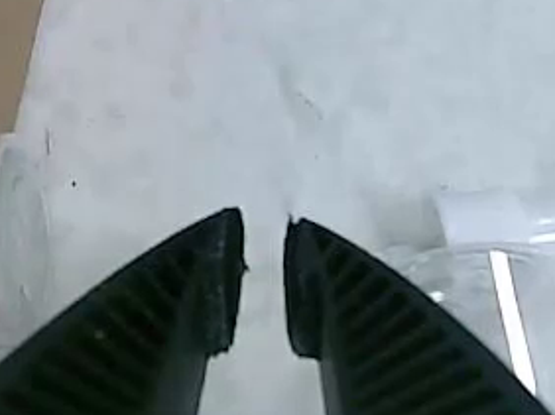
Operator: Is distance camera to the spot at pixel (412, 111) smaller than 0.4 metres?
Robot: Yes
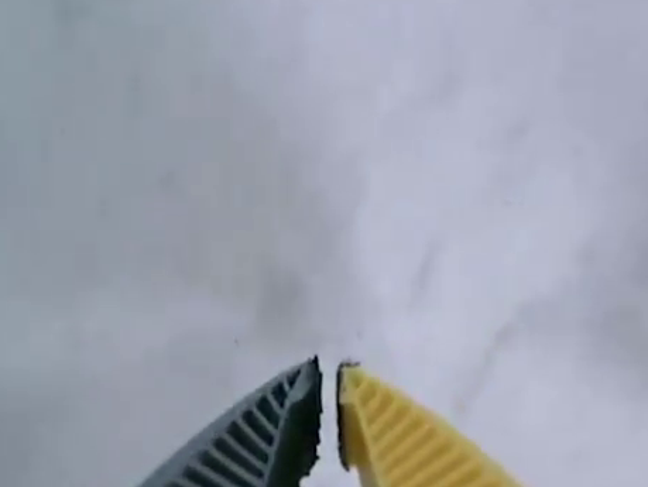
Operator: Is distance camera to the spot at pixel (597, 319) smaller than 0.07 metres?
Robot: No
